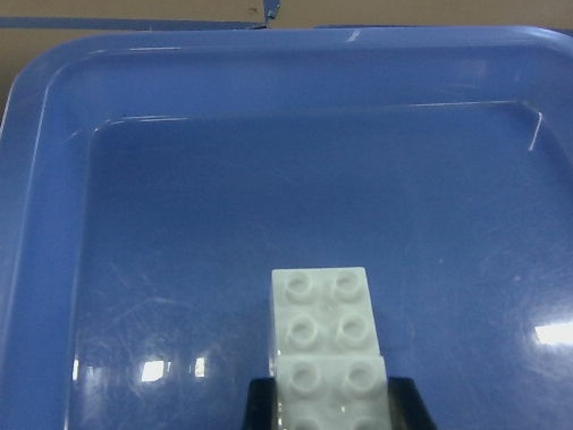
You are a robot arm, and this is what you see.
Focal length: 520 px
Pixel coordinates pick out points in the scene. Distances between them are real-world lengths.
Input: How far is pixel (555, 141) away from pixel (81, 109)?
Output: 21.9 cm
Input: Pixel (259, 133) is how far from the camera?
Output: 24.3 cm
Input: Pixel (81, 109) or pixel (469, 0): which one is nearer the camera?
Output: pixel (81, 109)
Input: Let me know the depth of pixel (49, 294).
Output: 17.7 cm
